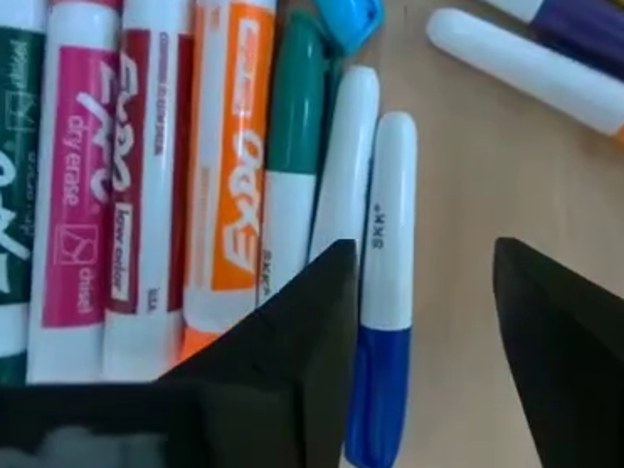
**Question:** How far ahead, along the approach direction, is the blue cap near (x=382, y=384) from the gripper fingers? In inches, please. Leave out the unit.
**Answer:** 0.3

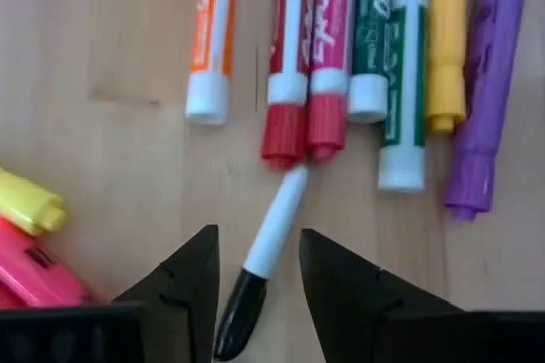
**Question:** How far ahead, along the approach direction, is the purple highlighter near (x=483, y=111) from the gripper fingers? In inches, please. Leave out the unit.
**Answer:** 2.1

